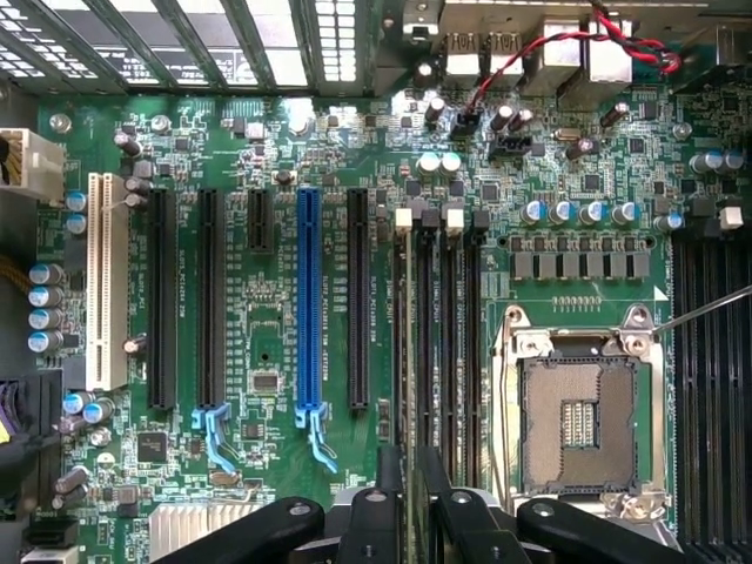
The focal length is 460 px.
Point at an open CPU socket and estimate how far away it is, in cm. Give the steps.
Pixel: (576, 411)
Endpoints: (492, 415), (662, 413)
Apparent size = √((662 - 492)² + (415 - 413)²) = 170 px
True size ≈ 7.7 cm
Depth = focal length · true size / apparent size = 460 · 7.7 / 170 = 20.8 cm
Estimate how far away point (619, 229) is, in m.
0.20
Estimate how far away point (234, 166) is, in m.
0.20
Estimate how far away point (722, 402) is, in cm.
20.3
